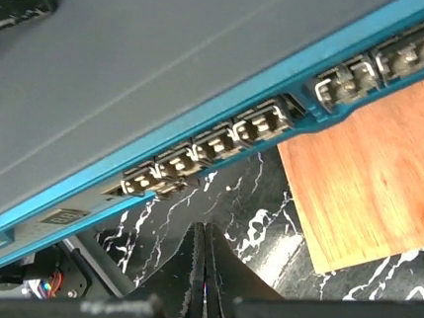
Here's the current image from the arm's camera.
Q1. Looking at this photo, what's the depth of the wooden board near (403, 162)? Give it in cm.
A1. ~35.7 centimeters.

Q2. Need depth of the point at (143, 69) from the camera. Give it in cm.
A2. ~11.8 centimeters.

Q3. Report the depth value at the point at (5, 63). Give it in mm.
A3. ~163 millimeters.

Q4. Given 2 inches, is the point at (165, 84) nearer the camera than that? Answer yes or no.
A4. No.

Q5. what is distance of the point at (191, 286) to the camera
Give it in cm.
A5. ~8.4 centimeters.

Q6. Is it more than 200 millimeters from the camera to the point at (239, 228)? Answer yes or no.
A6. Yes.

